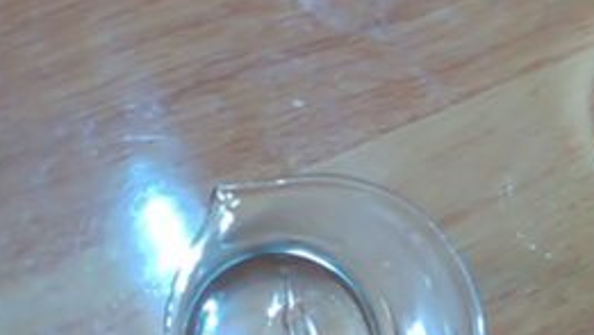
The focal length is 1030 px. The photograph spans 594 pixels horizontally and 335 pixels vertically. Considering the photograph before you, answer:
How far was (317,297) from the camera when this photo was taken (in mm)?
315

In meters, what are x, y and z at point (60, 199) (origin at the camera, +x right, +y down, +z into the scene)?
(-0.074, 0.010, 0.317)

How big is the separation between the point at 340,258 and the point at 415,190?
0.107 ft

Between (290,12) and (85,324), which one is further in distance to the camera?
(290,12)

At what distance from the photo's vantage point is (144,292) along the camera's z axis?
1.029 feet

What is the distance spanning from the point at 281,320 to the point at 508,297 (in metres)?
0.070

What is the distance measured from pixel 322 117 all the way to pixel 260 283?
0.189 feet

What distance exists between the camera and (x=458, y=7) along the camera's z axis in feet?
1.131

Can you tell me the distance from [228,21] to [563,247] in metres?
0.126

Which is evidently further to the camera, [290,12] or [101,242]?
[290,12]

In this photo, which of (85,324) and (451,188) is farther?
(451,188)

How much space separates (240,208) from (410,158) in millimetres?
56

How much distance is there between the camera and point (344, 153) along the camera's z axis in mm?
330

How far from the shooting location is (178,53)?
33.2 centimetres

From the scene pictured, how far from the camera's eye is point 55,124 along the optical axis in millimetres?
323

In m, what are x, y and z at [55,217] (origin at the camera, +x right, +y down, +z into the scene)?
(-0.075, 0.015, 0.316)

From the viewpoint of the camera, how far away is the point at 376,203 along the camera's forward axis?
1.074ft

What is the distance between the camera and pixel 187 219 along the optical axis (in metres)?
0.320

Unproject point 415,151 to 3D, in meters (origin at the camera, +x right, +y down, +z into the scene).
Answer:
(0.037, -0.005, 0.332)

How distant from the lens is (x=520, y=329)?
0.323 m
